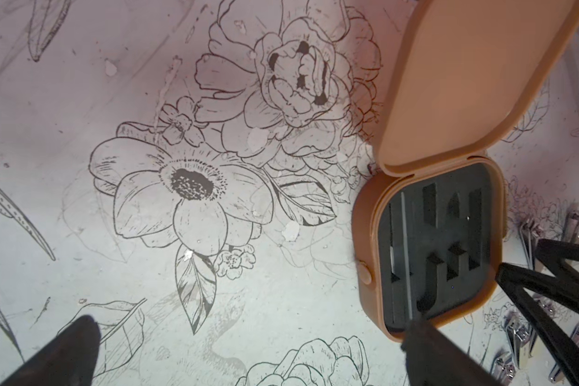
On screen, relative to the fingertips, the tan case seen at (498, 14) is higher.
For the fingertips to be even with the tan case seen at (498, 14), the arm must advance 0.10 m.
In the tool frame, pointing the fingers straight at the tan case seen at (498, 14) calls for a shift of 0.12 m to the right and 0.08 m up.
